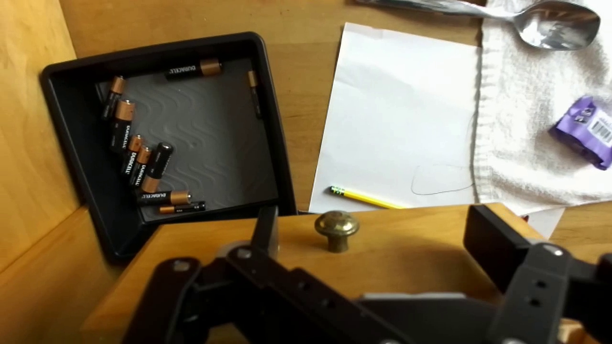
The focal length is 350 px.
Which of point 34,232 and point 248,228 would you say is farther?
point 34,232

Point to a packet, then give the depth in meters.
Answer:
[585,131], 0.332 meters

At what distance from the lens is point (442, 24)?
1.006ft

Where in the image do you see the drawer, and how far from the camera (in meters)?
(410,244), 0.174 meters

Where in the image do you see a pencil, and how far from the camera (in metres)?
(368,198), 0.370 metres

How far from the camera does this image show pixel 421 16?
0.303 meters

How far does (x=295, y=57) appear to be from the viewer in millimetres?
314

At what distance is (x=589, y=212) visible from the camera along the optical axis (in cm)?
38.9

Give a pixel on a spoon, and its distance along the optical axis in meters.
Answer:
(554,28), 0.302 meters

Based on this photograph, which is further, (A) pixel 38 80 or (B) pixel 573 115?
(B) pixel 573 115

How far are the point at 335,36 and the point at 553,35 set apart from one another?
0.618ft

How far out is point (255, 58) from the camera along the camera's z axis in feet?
0.932

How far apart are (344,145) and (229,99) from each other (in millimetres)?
118

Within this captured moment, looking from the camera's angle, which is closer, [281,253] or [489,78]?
[281,253]

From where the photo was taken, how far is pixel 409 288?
14.4 cm

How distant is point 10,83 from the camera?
237 mm

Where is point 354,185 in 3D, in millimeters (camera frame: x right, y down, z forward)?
(47, 11, 366)

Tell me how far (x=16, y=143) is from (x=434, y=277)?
0.275m

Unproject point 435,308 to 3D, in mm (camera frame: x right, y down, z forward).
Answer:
(33, 35, 92)

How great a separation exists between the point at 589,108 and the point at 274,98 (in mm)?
298

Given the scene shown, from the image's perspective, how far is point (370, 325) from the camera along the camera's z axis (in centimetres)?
7.6

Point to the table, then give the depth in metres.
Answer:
[301, 95], 0.328 metres
